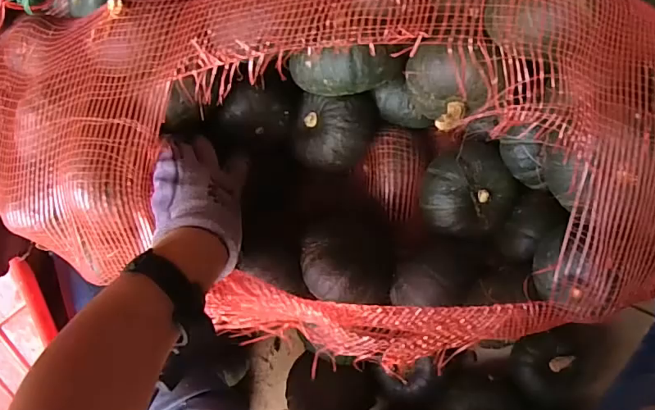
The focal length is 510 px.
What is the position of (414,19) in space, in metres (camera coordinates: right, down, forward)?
(0.061, -0.146, 0.370)

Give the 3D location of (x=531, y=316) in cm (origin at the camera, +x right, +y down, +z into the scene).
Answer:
(17.1, 9.2, 39.2)

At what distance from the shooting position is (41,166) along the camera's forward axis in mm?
400

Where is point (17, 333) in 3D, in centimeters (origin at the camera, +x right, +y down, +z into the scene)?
(-42.7, 14.4, 57.1)

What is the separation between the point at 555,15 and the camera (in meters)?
0.351

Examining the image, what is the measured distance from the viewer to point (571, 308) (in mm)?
365

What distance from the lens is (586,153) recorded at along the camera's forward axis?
0.332m

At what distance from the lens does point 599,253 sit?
33.9 cm

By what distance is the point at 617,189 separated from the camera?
0.327 m

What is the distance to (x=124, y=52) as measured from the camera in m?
0.401

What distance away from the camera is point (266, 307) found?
44.5cm

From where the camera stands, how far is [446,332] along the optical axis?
415 mm
